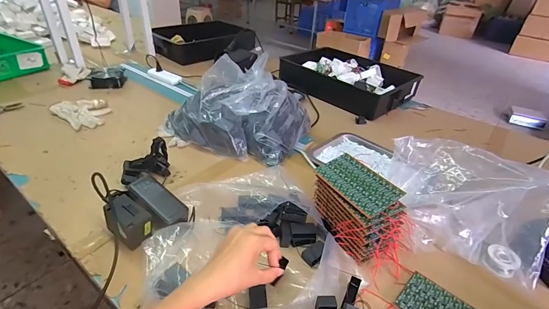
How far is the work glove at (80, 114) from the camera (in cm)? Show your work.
Opposite edges: (52, 114), (111, 109)
Real span ≈ 18.8 cm
Apparent span = √((111 − 52)² + (114 − 109)²) = 59 px
Focal length ≈ 310 px
Depth = focal length × real span / apparent span = 310 × 18.8 / 59 = 98.8 cm
